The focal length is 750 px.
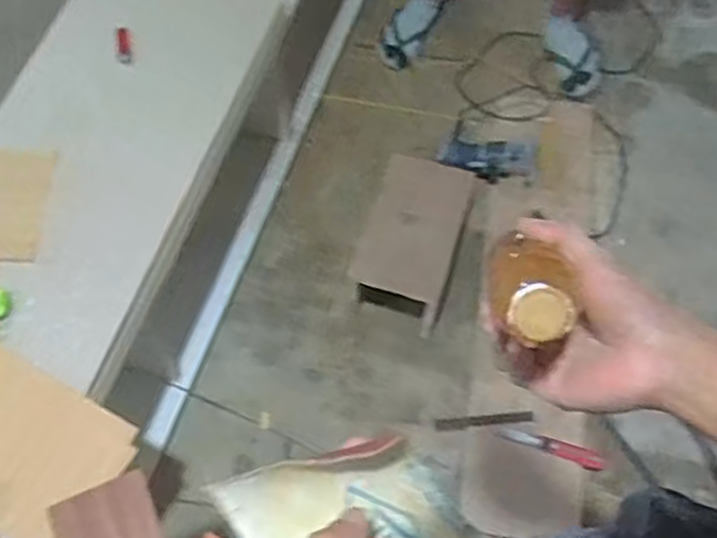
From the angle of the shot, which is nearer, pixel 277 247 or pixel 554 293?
pixel 554 293

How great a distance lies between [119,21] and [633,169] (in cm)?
111.2

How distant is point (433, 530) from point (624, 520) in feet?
0.862

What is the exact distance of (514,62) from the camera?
182.4cm

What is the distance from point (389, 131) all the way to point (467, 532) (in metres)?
1.458

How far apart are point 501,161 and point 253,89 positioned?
1.963 feet

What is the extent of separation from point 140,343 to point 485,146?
853mm

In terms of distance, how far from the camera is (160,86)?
1461mm

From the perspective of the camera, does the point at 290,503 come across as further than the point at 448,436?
No

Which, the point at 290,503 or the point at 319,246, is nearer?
the point at 290,503

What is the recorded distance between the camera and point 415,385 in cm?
149.1

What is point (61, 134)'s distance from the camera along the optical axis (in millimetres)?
1300

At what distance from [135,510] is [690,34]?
1.703m

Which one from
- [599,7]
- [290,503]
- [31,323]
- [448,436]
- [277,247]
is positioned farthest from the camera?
[599,7]

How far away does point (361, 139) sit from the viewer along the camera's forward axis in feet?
5.794

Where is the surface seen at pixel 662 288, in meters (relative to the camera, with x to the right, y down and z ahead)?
(0.611, 0.043, 1.565)

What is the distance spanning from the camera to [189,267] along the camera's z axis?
5.155 feet

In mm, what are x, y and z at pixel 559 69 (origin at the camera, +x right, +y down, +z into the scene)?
(466, -465, 1827)

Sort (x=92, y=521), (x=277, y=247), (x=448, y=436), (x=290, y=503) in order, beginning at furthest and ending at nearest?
(x=277, y=247)
(x=448, y=436)
(x=92, y=521)
(x=290, y=503)

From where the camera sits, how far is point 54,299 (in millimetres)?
1129

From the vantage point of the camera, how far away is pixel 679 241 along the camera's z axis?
162.7 centimetres

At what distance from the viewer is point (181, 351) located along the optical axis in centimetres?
149.6

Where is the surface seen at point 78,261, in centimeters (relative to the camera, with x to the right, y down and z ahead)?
(-46.0, -1.3, 119.8)
